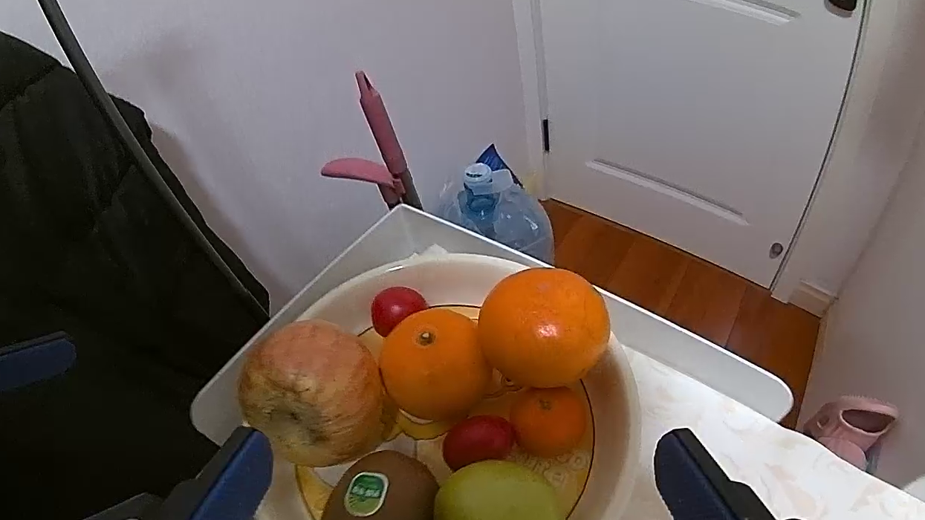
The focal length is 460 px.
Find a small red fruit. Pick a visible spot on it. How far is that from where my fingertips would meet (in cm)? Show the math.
Where the fingertips would meet: pixel (463, 430), depth ≈ 12.9 cm
Small red fruit: pixel (394, 304), depth ≈ 25.2 cm
Forward = object depth - fingertip depth = 25.2 - 12.9 = 12.3 cm
Right of the fingertips ≈ -3.8 cm
Down from the fingertips ≈ -3.6 cm
Total distance = √(forward² + right² + down²) = √(12.3² + (-3.8)² + (-3.6)²) = 13.4 cm
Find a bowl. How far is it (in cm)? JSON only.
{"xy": [448, 278], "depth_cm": 26.6}
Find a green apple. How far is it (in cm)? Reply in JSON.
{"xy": [497, 516], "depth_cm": 15.5}
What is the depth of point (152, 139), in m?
0.486
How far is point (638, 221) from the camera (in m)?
1.244
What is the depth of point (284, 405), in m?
0.182
